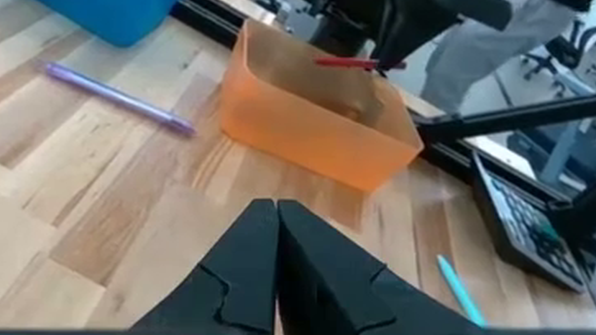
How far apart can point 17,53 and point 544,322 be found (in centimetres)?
51.8

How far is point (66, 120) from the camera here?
0.378 meters

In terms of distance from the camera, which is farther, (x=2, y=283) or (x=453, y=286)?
(x=453, y=286)

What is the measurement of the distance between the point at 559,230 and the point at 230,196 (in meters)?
0.442

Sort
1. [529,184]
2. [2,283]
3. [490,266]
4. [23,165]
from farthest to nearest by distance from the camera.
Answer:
[529,184] → [490,266] → [23,165] → [2,283]

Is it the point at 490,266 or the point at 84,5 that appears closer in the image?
the point at 84,5

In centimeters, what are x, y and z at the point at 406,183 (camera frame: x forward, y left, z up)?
(58.6, -11.2, -1.6)

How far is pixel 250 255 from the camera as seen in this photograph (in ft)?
0.258

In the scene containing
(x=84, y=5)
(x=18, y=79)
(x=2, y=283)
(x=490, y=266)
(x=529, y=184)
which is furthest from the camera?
(x=529, y=184)

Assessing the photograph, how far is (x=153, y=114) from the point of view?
1.433 ft

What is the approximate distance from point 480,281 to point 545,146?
194.1cm

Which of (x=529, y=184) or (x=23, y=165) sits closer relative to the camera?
(x=23, y=165)

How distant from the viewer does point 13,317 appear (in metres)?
0.254

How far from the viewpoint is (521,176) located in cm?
71.0

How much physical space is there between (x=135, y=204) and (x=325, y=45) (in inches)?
12.86

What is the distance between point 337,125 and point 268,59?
12.7 cm

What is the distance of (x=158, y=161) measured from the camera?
40.0 cm

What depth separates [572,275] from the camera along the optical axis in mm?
595

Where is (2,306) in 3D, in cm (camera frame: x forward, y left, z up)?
(25.5, 14.9, -7.0)

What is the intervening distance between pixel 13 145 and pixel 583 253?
0.618 m

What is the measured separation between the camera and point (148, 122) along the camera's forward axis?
1.409 ft

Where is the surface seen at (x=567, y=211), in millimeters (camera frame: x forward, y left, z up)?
(667, -312, -49)

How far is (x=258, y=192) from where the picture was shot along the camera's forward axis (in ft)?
1.439
